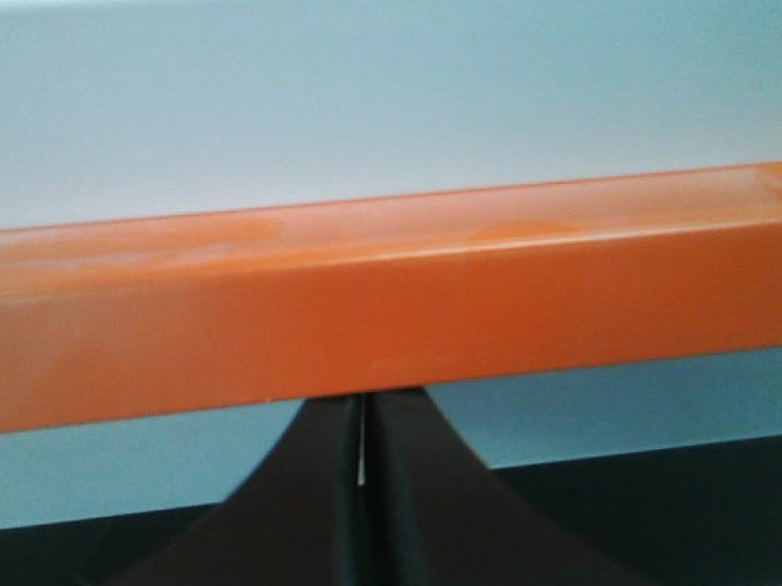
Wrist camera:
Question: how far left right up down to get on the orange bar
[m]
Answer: 0.002 m to the right, 0.024 m up

